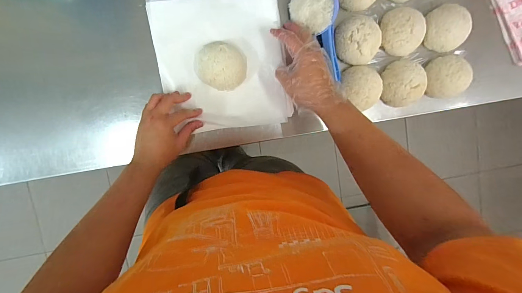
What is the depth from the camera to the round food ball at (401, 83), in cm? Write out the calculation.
Edge pixels: (403, 58), (403, 107)
True size across the line of sight ~ 10.2 cm
Size in pixels = 107 - 58 = 49 px
Focal length ~ 280 px
Depth = focal length * true size / size in pixels = 280 * 10.2 / 49 = 58.3 cm
